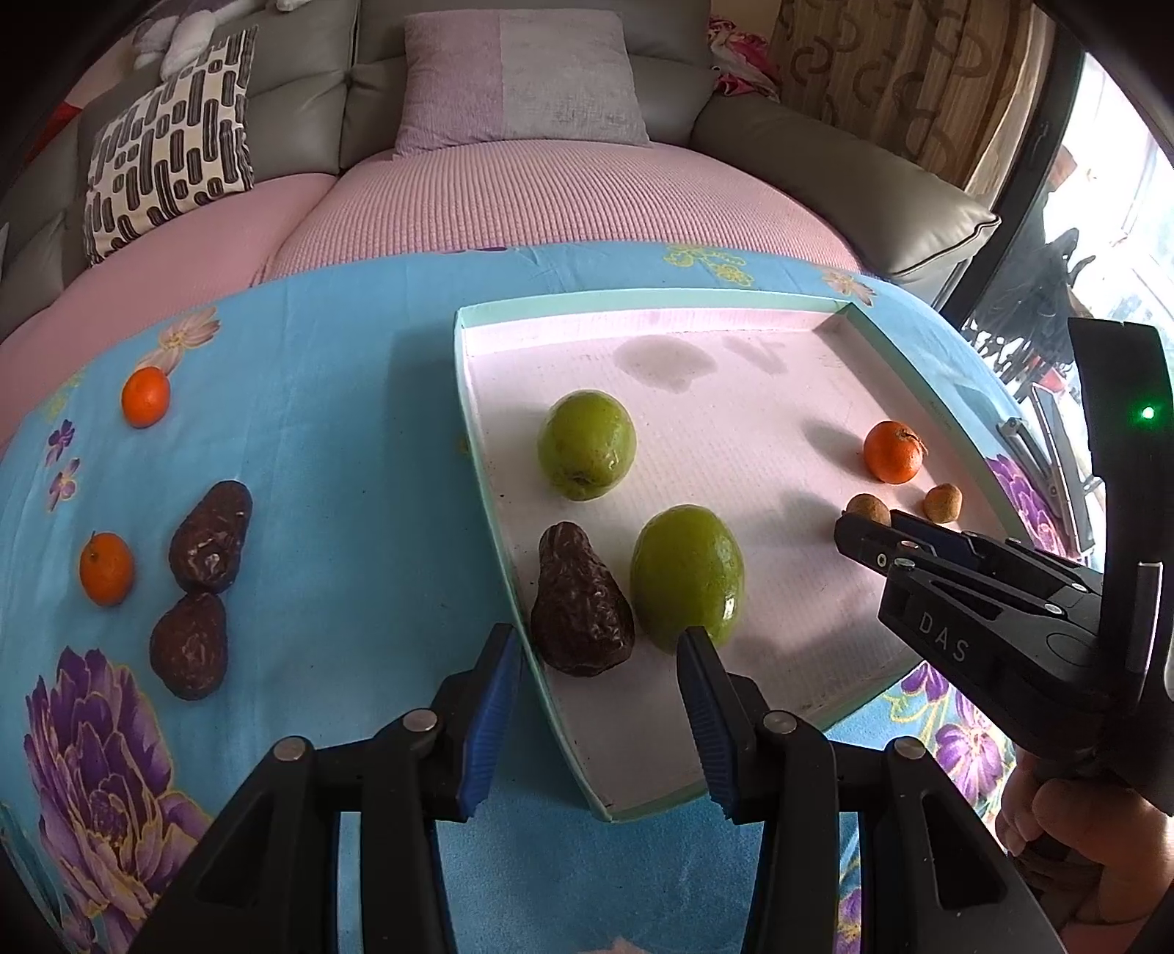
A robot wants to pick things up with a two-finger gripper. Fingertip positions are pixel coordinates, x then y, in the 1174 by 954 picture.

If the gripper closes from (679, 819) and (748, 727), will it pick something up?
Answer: No

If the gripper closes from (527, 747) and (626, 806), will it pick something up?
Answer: No

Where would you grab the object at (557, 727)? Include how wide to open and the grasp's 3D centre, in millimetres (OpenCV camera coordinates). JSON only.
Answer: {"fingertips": [[541, 822], [610, 734]], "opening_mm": 36, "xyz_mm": [-6, 79, 120]}

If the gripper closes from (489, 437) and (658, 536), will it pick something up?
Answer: No

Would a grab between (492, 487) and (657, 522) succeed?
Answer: No

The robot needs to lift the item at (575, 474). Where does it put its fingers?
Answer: [[511, 453], [655, 478]]

